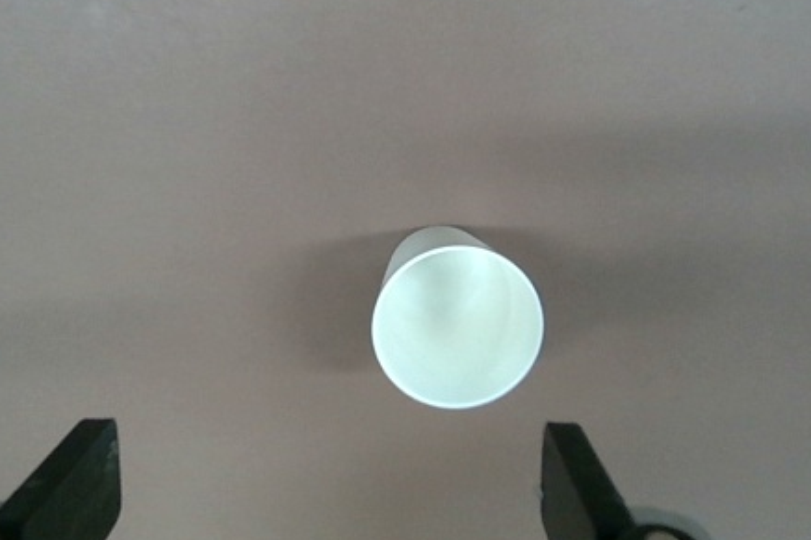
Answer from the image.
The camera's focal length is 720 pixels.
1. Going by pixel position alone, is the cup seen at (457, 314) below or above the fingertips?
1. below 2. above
2.
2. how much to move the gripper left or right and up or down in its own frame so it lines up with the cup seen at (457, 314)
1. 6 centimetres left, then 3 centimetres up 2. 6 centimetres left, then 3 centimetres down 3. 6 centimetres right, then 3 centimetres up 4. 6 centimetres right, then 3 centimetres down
4.
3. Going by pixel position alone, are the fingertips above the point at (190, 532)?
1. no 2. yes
2.
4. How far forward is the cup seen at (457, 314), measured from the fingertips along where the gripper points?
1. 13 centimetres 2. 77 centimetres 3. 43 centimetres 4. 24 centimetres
4.
